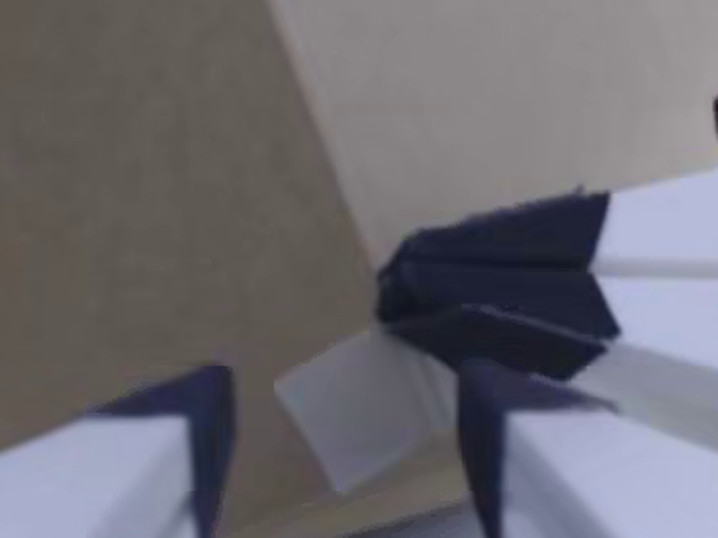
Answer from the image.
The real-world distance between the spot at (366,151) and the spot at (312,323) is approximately 29 millimetres.
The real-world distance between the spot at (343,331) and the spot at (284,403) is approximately 15 millimetres.
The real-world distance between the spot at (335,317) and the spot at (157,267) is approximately 36 millimetres.
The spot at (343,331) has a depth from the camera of 184 millimetres.
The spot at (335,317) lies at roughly 184 millimetres from the camera.
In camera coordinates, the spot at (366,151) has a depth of 194 millimetres.
